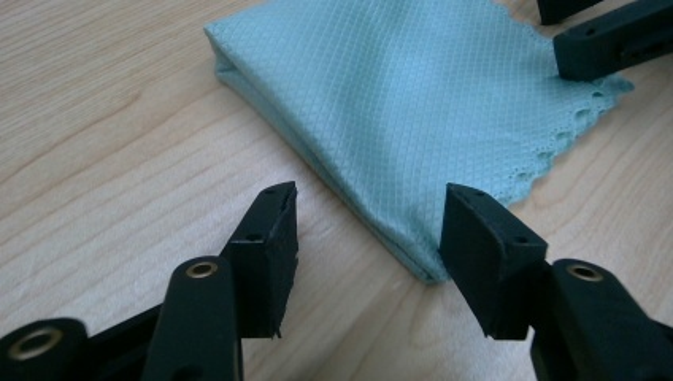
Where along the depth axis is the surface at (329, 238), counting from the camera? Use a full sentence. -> The surface at (329, 238) appears at a camera distance of 0.111m.
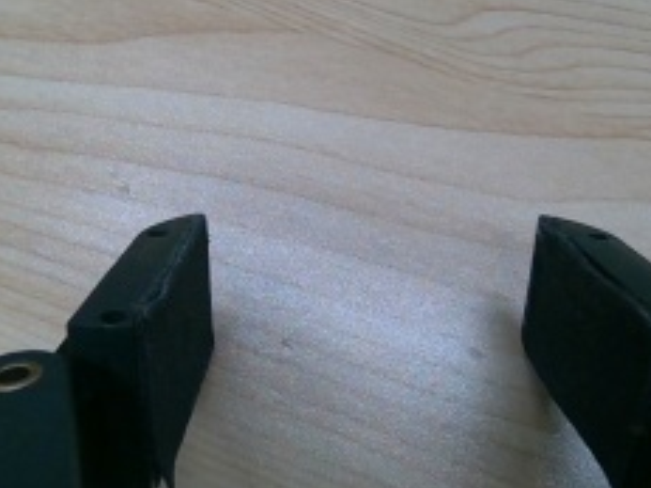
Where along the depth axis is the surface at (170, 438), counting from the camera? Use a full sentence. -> The surface at (170, 438) appears at a camera distance of 0.072m.
